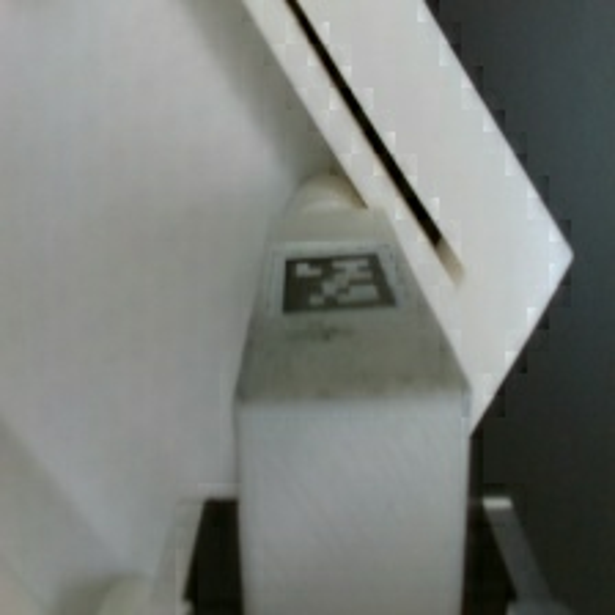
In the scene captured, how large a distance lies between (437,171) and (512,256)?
0.079 feet

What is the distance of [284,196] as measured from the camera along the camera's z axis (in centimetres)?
14.1

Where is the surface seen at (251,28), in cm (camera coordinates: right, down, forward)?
(-1.9, -4.7, 13.3)

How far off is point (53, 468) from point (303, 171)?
0.11 metres

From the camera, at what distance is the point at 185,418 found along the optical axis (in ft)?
0.51

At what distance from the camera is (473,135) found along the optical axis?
0.11 meters

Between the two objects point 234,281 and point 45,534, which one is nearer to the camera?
point 234,281

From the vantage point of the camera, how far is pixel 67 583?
0.17 m

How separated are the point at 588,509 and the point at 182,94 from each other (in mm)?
162

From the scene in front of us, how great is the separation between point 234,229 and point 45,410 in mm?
81

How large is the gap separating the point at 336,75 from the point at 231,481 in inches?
3.55

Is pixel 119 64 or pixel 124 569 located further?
pixel 124 569

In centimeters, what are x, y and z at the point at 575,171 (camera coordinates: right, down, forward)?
(8.3, -2.3, 13.8)

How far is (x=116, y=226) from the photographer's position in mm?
147

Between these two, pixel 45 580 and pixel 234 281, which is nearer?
pixel 234 281

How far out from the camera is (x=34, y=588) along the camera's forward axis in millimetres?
172

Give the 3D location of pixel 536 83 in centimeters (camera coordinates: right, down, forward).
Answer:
(6.9, -3.8, 13.4)

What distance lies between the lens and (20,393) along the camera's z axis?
0.519ft

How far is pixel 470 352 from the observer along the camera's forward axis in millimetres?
119

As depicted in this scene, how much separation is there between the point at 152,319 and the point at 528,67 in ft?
0.43

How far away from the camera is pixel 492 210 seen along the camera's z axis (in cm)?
11.4
